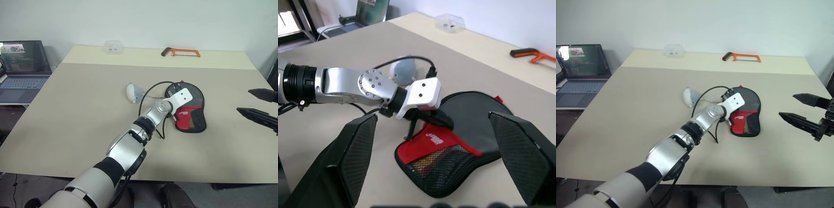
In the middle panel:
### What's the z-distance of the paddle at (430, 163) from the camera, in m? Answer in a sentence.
In camera coordinates, the paddle at (430, 163) has a depth of 0.297 meters.

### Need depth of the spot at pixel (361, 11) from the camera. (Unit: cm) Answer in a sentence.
The spot at pixel (361, 11) has a depth from the camera of 115.9 centimeters.

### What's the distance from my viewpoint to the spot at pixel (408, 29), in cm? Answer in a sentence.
The distance from the camera to the spot at pixel (408, 29) is 76.2 centimeters.

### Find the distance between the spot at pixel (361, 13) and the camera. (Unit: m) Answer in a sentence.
Measured from the camera, the spot at pixel (361, 13) is 1.160 meters away.

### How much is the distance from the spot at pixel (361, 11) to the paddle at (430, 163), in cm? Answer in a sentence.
In the real scene, the spot at pixel (361, 11) and the paddle at (430, 163) are separated by 120.0 centimeters, point to point.

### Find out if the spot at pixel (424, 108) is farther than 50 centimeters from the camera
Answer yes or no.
no

